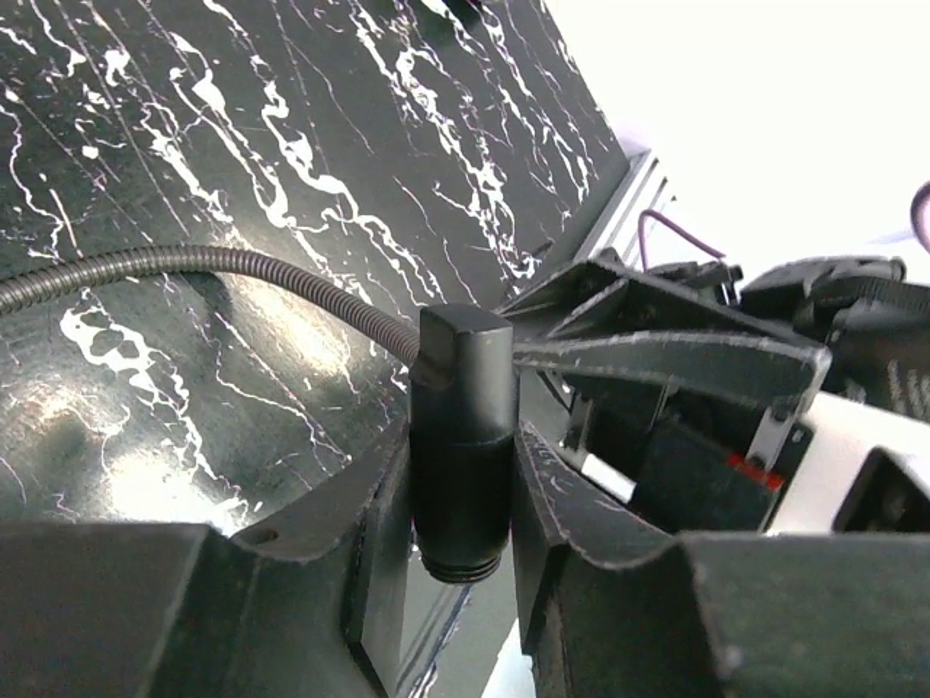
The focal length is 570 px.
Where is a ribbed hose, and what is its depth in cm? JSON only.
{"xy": [53, 282], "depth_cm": 26.4}
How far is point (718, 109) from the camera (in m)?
0.669
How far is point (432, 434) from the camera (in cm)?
12.2
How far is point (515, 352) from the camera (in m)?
0.191
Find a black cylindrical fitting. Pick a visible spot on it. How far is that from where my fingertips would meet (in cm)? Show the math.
Where the fingertips would meet: pixel (459, 428), depth ≈ 14.9 cm
Black cylindrical fitting: pixel (462, 377), depth ≈ 11.5 cm
Ahead = object depth - fingertip depth = 11.5 - 14.9 = -3.4 cm
Right of the fingertips ≈ 0.1 cm
Down from the fingertips ≈ -1.5 cm
Total distance = √(ahead² + right² + down²) = √((-3.4)² + 0.1² + (-1.5)²) = 3.7 cm
